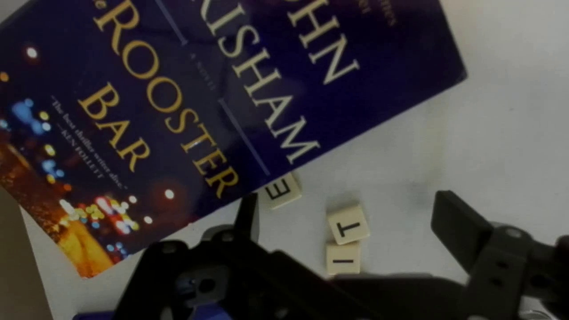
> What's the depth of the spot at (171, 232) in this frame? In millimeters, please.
approx. 149 millimeters
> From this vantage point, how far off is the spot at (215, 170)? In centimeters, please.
approx. 14 centimeters
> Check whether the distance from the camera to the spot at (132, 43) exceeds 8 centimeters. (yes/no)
yes
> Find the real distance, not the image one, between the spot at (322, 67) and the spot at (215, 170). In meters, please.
approx. 0.06 meters
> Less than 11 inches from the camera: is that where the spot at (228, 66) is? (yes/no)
yes
